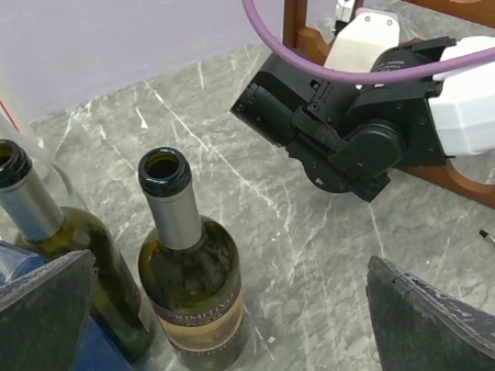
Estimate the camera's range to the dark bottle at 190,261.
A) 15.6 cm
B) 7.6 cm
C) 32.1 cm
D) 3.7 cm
C)

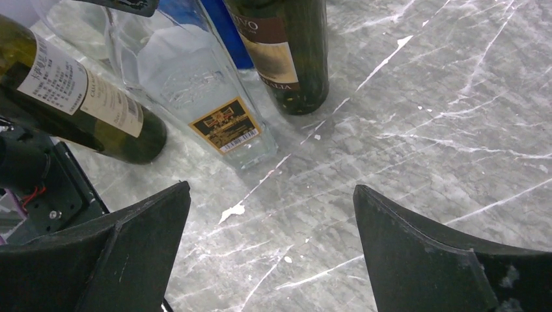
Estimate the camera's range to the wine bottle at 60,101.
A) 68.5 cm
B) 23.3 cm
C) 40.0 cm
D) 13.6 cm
B)

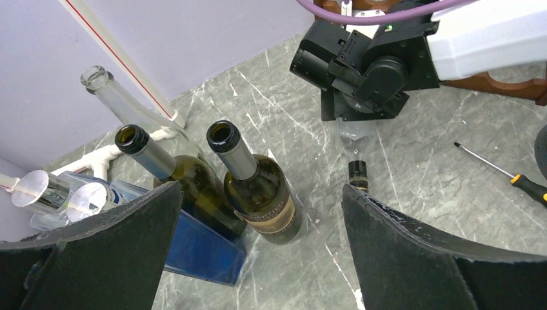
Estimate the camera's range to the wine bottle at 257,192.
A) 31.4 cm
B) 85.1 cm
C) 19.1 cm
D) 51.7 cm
A)

